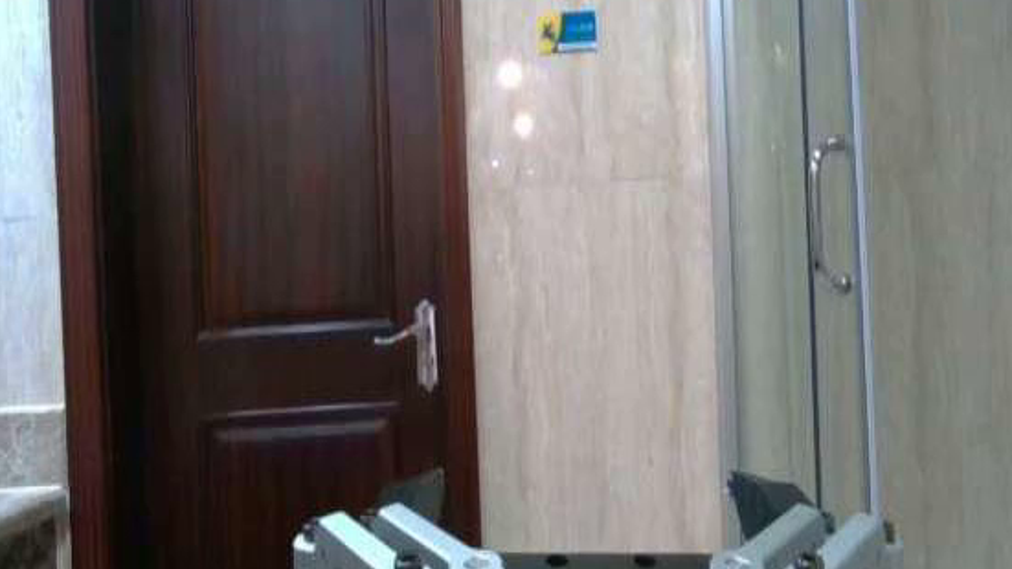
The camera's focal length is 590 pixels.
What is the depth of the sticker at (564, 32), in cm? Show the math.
Physical size ~ 12.2 cm
Endpoints: (539, 34), (598, 30)
Size in the image = sqrt((598 - 539)**2 + (34 - 30)**2) = 59 px
Distance = focal length * physical size / size in the image = 590 * 12.2 / 59 = 122.0 cm
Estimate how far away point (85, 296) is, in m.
1.17
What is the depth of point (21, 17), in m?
1.19
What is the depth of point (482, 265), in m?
1.22
